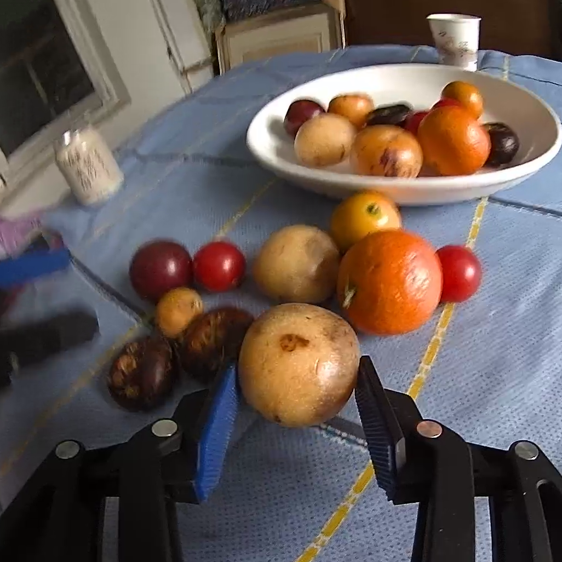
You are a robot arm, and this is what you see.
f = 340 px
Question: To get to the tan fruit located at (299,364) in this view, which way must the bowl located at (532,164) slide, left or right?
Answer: Left.

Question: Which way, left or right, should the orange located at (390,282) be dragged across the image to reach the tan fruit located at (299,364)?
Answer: Left.

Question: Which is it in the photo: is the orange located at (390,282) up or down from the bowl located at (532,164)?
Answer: Down.

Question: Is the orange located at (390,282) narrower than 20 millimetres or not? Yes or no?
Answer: No.

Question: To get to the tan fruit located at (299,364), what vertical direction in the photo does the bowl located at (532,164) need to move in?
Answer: Down.

